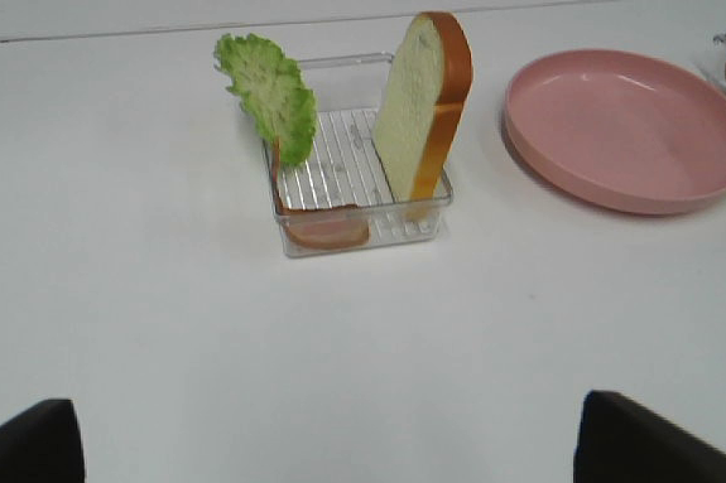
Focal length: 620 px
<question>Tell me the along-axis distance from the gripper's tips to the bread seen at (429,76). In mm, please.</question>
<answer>359 mm</answer>
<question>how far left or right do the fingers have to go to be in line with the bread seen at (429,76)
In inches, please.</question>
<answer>3.0 in to the right</answer>
